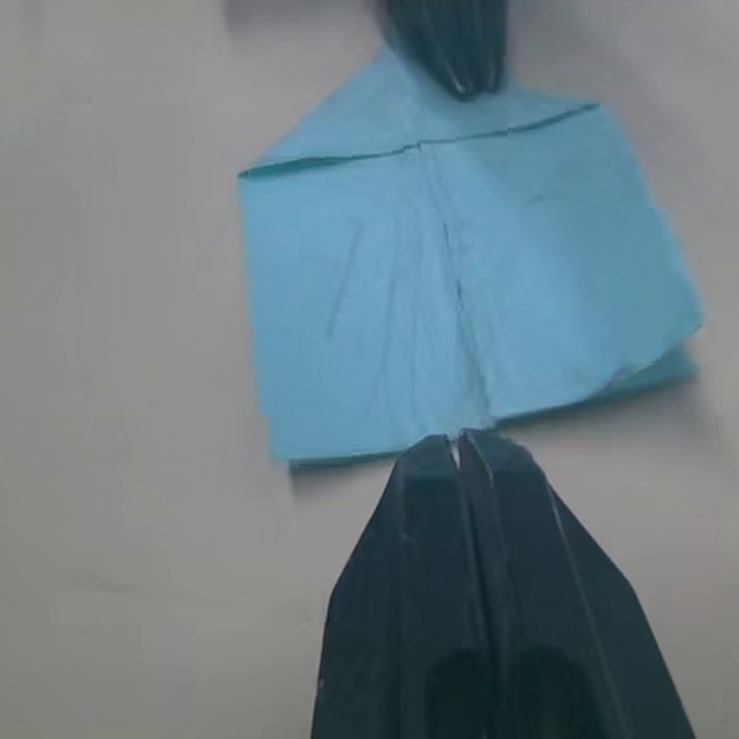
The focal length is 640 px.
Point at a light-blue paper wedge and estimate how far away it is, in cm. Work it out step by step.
Location: (465, 263)
Edges: (250, 288), (644, 186)
Span in pixels = sqrt((644 - 250)**2 + (288 - 186)**2) = 407 px
True span ~ 8.4 cm
Depth = focal length * true span / span in pixels = 640 * 8.4 / 407 = 13.2 cm
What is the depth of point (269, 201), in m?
0.141
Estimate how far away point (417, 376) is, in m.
0.114
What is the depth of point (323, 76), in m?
0.171
